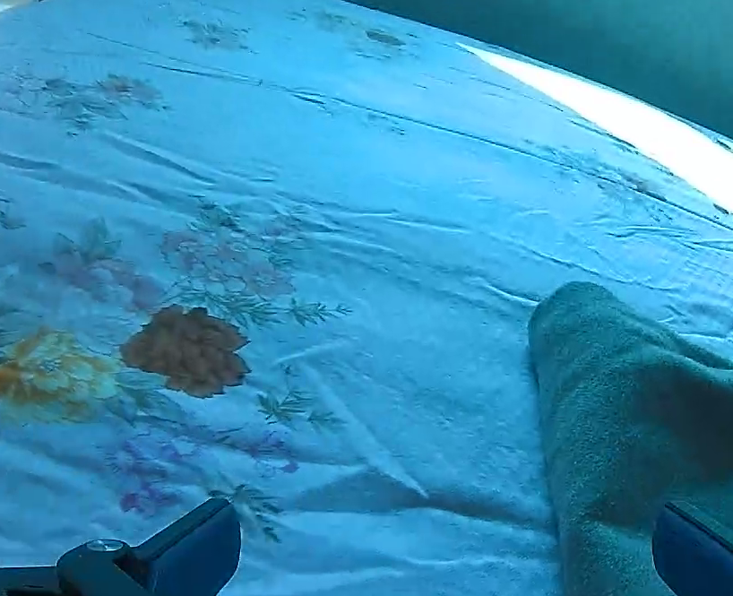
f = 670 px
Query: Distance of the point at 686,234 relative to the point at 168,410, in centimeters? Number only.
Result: 54.5
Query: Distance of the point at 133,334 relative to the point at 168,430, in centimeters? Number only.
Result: 6.8
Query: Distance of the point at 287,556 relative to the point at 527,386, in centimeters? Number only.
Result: 17.6
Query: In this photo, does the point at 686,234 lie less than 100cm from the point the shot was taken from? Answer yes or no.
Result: yes
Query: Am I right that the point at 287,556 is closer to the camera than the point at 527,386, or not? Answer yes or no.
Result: yes
